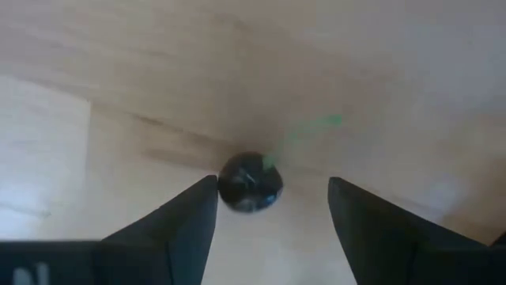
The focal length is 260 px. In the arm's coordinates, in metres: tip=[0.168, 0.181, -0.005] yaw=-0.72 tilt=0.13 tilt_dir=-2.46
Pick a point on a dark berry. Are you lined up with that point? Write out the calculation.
Dark berry: at (249, 184)
Spot straight below the gripper: (277, 185)
Error right in the picture ≈ -0.012 m
Error up in the picture ≈ 0.007 m
Picture right, in the arm's axes = (cos(yaw), sin(yaw)) = (cos(-0.72), sin(-0.72)) = (0.752, -0.659)
Picture up, in the arm's axes = (-sin(yaw), cos(yaw)) = (0.659, 0.752)
Move = error right × picture right + error up × picture up = -0.012 × (0.752, -0.659) + 0.007 × (0.659, 0.752) = (-0.004, 0.013) m
New position = tip + move = (0.168, 0.181) + (-0.004, 0.013) = (0.164, 0.194) m
Distance to move = √((-0.004)² + 0.013²) = 0.014 m
Lined up (within 0.02 m)? 0.014 < 0.02, so yes
